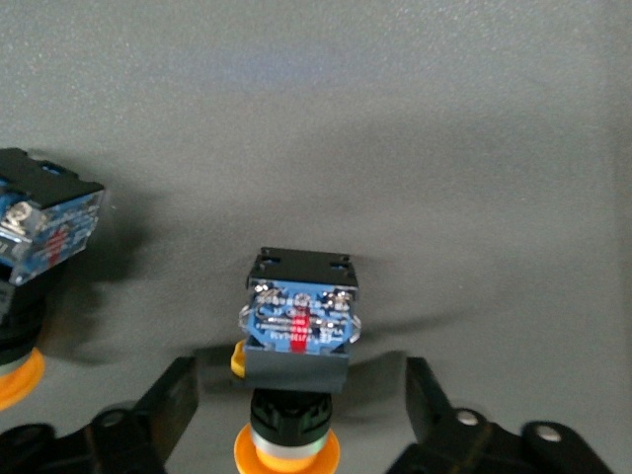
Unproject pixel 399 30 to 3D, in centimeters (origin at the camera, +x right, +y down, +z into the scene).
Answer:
(2.5, -6.5, 11.8)

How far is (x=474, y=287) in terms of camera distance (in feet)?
0.479

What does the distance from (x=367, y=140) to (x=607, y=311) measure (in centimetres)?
12.0

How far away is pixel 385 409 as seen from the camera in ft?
0.530

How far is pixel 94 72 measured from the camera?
118 millimetres

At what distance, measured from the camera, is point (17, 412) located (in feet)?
0.504

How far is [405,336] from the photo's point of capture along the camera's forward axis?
0.151 metres

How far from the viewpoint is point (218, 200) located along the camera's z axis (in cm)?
13.2

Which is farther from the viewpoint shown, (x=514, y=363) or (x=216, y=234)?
(x=514, y=363)

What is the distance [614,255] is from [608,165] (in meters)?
0.035

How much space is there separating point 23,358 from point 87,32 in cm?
10.6

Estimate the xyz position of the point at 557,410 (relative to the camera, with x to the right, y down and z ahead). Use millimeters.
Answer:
(104, 75, 166)

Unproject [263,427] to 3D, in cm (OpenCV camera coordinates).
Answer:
(-1.9, 6.4, 12.8)

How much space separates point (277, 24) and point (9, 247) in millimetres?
98

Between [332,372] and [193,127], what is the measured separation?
0.091 meters

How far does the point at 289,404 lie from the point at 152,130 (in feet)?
0.330

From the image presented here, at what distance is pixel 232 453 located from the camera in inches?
6.51

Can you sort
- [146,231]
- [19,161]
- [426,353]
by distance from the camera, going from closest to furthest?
[19,161], [146,231], [426,353]

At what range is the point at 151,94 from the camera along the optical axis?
0.395ft

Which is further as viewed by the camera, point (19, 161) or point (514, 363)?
point (514, 363)

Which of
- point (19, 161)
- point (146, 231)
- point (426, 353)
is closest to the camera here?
point (19, 161)

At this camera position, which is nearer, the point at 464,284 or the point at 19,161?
the point at 19,161

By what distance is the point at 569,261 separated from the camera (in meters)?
0.144
